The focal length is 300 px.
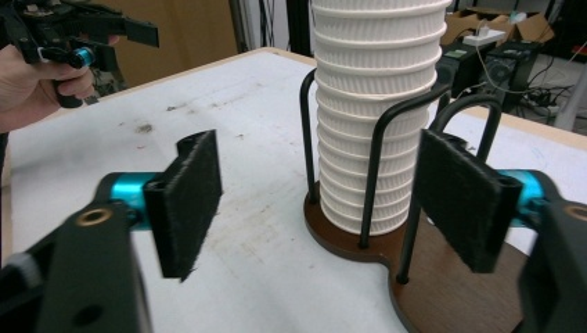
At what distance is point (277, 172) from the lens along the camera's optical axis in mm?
335

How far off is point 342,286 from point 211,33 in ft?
6.263

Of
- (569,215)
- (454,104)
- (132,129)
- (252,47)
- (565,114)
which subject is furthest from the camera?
(252,47)

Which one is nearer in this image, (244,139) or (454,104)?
(454,104)

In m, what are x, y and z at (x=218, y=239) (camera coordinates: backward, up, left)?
(-0.265, -0.064, 0.066)

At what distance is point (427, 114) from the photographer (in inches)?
7.71

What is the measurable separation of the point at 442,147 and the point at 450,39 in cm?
270.1

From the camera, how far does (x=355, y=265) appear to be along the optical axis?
0.763 feet

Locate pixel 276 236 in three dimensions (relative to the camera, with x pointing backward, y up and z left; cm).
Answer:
(-26.3, -6.1, 1.4)

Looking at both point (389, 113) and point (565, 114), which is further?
point (565, 114)

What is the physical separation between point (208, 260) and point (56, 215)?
0.188 metres

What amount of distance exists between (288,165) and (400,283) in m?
0.180

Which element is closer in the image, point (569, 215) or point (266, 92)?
point (569, 215)

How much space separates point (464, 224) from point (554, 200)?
0.072 feet

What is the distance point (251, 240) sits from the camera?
26.1cm

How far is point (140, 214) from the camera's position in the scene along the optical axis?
78 millimetres

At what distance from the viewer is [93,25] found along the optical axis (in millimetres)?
301

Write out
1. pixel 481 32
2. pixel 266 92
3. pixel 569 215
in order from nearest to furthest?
pixel 569 215
pixel 266 92
pixel 481 32

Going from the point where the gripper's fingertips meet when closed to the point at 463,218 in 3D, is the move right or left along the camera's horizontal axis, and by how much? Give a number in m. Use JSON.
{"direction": "right", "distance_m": 0.041}

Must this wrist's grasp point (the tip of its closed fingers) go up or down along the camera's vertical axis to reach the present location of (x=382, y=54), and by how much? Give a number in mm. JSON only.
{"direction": "up", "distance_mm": 67}

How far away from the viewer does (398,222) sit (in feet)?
0.785

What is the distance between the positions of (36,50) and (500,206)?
359mm

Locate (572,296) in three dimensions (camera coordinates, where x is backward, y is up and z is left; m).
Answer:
(-0.055, -0.024, -0.051)

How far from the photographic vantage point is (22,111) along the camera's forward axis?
0.325 m

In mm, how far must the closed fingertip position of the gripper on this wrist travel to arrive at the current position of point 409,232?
90

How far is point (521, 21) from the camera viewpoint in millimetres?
2013

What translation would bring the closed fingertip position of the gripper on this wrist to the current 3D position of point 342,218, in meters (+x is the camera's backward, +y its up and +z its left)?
(-0.128, -0.033, -0.031)
